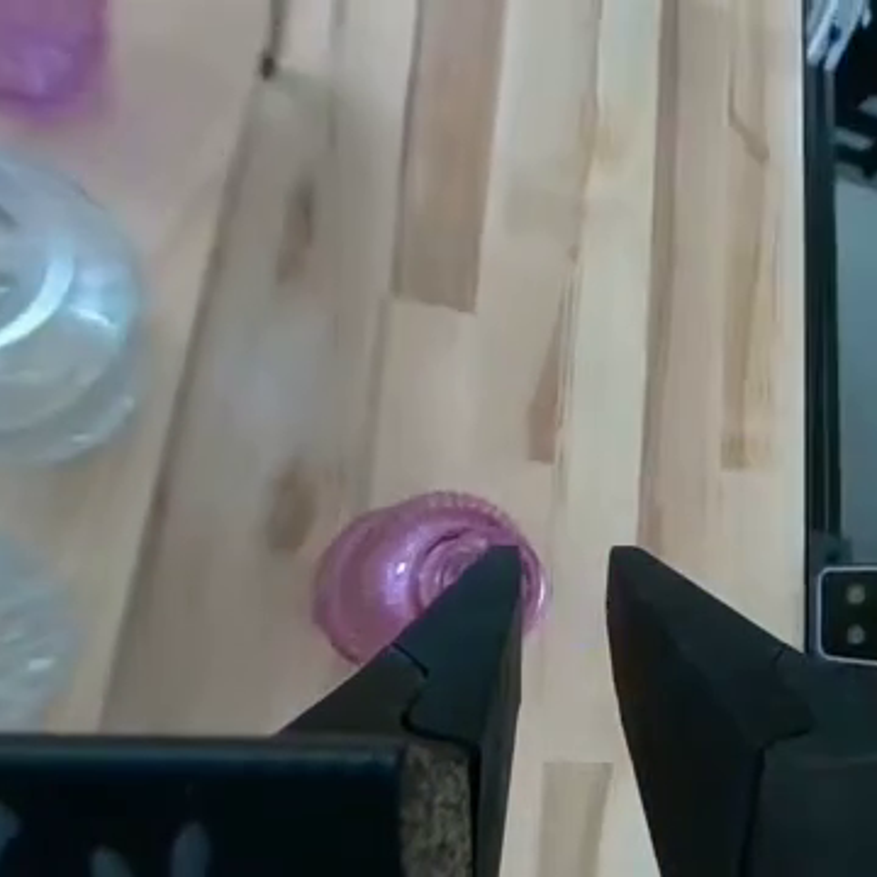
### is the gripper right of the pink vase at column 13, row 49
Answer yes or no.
Yes

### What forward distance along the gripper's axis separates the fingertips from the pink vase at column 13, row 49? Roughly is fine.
16 centimeters

